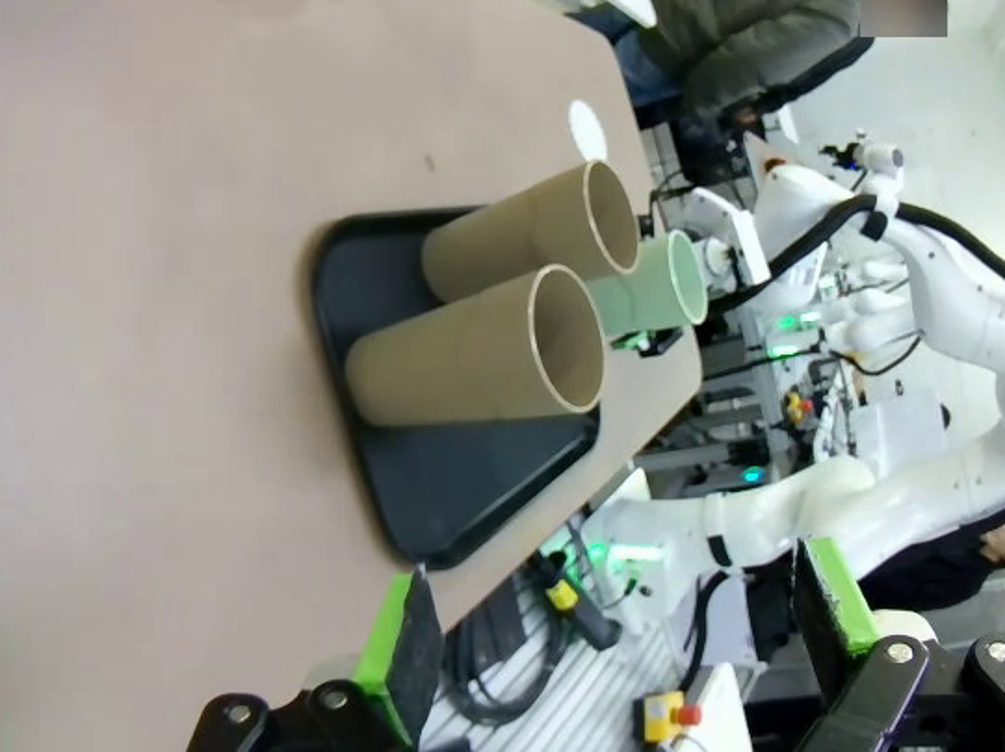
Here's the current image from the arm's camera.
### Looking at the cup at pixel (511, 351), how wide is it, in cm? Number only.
6.6

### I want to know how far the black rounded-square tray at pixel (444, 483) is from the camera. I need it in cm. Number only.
46.4

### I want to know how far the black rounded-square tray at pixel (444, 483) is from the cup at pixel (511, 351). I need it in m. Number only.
0.179

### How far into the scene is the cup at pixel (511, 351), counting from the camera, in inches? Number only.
12.9

